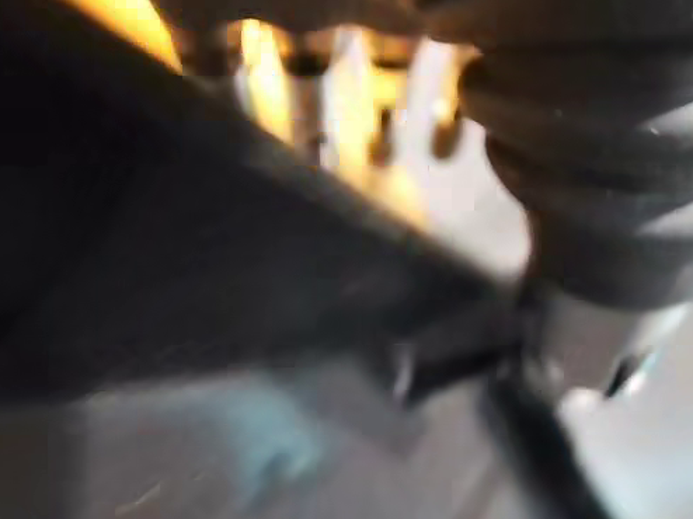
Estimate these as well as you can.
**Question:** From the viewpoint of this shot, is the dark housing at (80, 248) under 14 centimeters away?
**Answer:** Yes

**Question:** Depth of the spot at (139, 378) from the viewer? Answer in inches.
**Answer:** 4.7

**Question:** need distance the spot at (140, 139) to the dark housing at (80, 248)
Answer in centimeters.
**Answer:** 2.7

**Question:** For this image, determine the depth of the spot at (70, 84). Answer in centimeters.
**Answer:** 5.1

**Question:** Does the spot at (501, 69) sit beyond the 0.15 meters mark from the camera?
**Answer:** No

